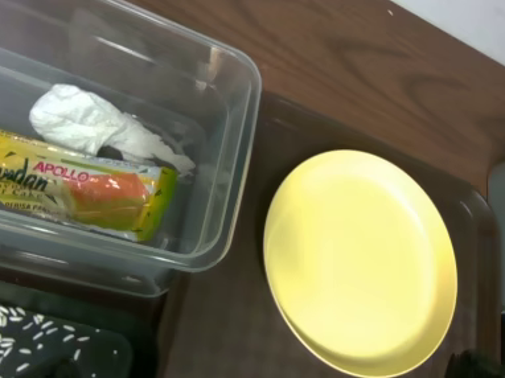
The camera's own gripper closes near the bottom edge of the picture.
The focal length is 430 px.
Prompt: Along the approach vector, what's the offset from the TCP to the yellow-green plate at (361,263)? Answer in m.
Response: 0.242 metres.

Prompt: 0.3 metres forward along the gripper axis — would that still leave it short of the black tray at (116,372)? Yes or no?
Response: No.

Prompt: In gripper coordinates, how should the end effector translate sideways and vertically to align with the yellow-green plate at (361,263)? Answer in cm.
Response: Right by 8.2 centimetres, down by 12.0 centimetres.

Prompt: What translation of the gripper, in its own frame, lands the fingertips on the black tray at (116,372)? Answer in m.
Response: Left by 0.093 metres, down by 0.130 metres, forward by 0.129 metres.

